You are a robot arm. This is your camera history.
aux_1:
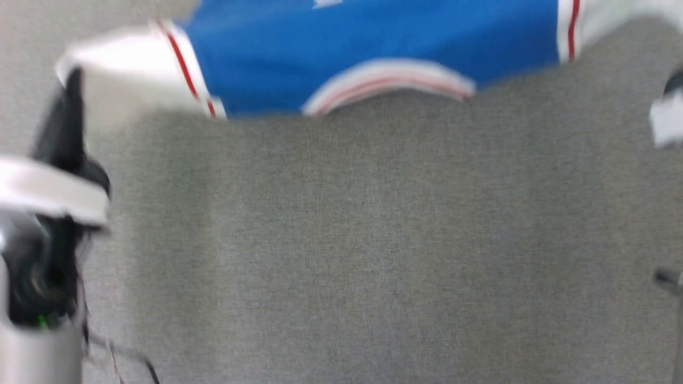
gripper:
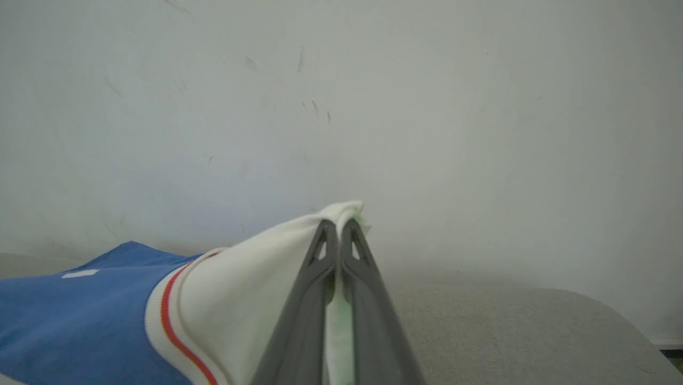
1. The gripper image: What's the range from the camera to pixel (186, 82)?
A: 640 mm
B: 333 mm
B
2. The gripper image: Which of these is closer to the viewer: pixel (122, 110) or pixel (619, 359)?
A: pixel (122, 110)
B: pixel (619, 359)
B
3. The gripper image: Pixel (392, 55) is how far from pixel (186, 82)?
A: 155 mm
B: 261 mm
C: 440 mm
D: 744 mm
B
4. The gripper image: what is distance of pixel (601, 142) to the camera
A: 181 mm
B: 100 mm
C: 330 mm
C
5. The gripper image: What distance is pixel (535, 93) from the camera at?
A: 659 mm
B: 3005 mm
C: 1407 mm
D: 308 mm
D
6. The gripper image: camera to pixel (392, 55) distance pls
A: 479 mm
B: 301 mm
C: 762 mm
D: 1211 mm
B
